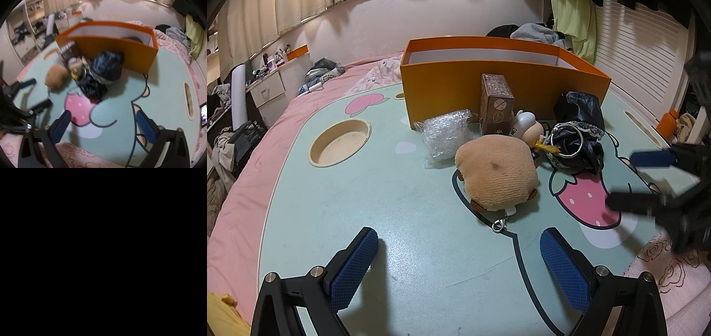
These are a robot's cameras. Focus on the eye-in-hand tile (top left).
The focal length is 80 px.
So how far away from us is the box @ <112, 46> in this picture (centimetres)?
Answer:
I'd estimate 12.5 cm.
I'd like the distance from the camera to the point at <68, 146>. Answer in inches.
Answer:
It's about 3.5 in away.
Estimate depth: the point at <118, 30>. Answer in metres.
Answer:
The camera is 0.190 m from the point at <118, 30>.
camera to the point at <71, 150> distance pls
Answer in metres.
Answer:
The camera is 0.086 m from the point at <71, 150>.
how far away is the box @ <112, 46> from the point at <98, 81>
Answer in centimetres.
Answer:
6.7 cm
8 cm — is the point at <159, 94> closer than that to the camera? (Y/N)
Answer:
N
